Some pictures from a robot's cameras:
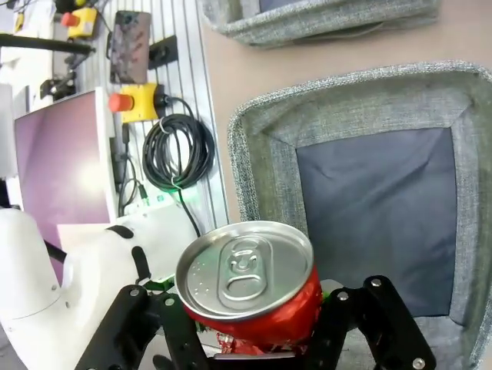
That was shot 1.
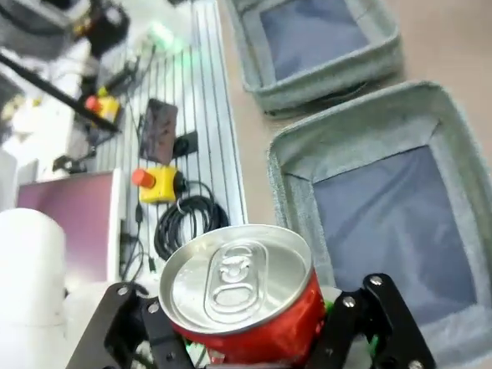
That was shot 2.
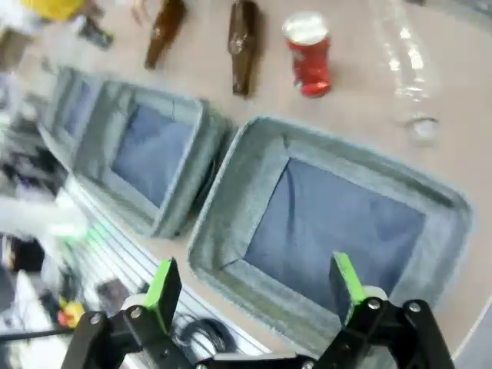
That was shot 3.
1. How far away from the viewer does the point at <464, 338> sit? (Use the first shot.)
Roughly 20.2 centimeters.
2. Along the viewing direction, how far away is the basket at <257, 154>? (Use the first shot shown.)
The camera is 26.5 centimeters from the basket at <257, 154>.
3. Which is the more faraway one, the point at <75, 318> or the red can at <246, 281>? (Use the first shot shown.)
That would be the point at <75, 318>.
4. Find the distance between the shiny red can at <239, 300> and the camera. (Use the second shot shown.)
Close to 9.1 centimeters.
